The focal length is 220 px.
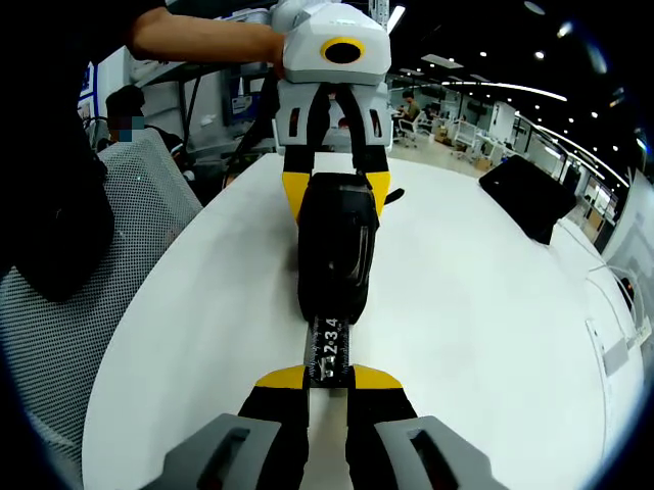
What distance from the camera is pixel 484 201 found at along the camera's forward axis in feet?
1.131

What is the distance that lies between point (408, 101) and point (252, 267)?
4813mm

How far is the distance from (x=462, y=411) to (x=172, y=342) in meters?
0.220

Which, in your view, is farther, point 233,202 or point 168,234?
point 233,202

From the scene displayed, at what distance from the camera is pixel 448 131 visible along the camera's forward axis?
11.136 feet

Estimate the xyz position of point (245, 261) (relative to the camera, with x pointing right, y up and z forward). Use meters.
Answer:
(-0.080, -0.002, 0.197)

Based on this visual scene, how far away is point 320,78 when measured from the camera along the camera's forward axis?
0.400 feet

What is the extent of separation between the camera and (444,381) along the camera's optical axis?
11.8 centimetres

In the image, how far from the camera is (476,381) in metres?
0.115

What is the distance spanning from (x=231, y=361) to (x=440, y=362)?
0.148 meters

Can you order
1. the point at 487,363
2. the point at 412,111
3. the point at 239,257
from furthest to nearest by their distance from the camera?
the point at 412,111, the point at 239,257, the point at 487,363

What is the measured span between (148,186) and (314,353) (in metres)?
0.283

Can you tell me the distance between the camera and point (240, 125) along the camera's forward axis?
50.80 inches

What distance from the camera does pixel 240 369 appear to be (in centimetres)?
12.3

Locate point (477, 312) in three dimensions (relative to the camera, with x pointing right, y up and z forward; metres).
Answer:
(0.136, -0.049, 0.160)

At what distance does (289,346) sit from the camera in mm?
139

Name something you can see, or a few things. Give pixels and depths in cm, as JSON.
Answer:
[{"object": "tape measure", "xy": [336, 250], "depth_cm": 12.0}, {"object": "blade", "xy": [329, 350], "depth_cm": 12.0}]

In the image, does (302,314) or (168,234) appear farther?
(168,234)
